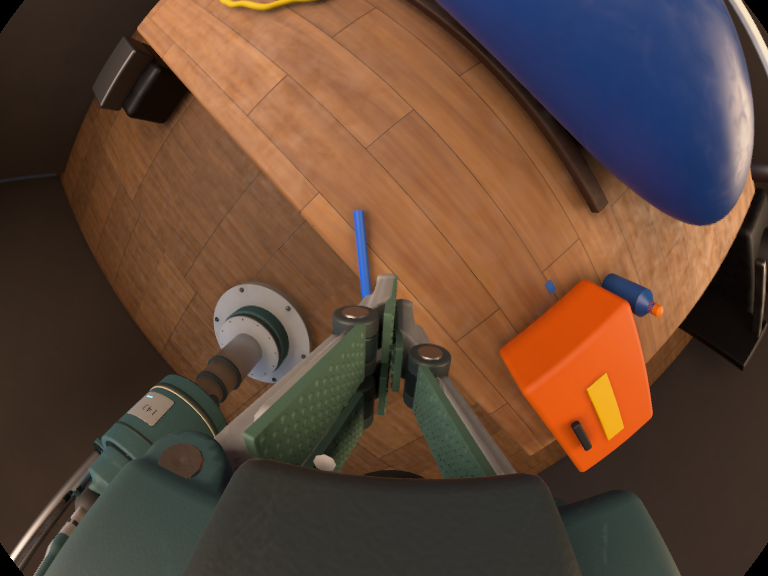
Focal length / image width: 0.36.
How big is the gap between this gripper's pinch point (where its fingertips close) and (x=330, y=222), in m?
0.301

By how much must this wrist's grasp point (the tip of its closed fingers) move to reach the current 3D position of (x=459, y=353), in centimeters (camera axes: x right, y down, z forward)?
(13.3, 9.4, 31.3)

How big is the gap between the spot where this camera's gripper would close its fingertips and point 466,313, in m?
0.320

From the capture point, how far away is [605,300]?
340 millimetres

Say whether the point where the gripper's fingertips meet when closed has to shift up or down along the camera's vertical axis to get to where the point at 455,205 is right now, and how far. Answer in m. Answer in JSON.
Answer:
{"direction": "up", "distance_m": 0.154}

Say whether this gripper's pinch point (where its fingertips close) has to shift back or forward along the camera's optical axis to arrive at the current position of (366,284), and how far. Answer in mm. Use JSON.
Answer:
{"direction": "forward", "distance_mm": 267}

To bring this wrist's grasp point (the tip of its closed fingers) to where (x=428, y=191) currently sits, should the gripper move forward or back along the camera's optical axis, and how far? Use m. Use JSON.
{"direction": "forward", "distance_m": 0.233}

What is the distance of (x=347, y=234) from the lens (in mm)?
434

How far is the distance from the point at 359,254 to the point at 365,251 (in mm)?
10

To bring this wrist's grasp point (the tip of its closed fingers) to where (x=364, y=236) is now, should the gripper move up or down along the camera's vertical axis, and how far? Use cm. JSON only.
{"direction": "up", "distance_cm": 10.5}

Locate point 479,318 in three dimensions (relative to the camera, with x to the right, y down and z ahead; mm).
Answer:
(167, 53, 464)

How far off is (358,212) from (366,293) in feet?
0.422

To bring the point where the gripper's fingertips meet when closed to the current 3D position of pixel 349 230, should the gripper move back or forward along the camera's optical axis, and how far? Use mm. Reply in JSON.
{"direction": "forward", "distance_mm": 258}

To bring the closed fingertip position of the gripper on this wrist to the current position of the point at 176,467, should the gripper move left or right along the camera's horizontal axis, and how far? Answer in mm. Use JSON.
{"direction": "left", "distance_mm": 45}

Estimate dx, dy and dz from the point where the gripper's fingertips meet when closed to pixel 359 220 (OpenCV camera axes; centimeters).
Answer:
(-4.3, -12.8, 23.7)

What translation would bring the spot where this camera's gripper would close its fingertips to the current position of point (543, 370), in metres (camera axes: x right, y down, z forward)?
(0.229, 0.096, 0.177)

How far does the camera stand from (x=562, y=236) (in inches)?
16.17

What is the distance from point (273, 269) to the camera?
1.215 m

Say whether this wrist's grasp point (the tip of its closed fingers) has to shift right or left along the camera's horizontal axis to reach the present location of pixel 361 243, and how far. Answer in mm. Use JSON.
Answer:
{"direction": "left", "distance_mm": 40}
